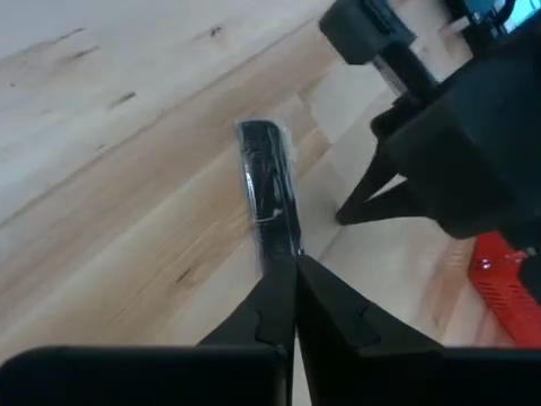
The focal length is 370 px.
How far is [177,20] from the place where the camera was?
20.7 centimetres

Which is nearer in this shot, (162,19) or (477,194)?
(477,194)

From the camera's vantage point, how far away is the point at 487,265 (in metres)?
0.318

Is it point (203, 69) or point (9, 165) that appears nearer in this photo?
point (9, 165)

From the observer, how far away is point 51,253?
0.148 m

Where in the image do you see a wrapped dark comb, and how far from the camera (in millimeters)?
(269, 194), 219 millimeters

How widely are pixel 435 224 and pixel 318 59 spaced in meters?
0.171

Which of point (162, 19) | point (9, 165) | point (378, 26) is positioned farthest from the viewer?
point (162, 19)

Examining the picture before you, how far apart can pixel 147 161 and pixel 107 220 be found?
0.035 m

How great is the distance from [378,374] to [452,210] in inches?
3.76

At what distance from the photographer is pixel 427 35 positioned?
14.97 inches

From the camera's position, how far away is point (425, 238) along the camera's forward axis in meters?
0.303

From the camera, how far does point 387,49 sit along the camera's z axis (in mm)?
181

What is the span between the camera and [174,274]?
0.176 m

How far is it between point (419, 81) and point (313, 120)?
8.3 cm

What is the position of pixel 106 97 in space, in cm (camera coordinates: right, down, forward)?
(-7.9, -5.1, 17.5)

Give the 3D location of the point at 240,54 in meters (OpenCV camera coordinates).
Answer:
(-0.019, -0.093, 0.228)

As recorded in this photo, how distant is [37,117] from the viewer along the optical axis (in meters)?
0.156
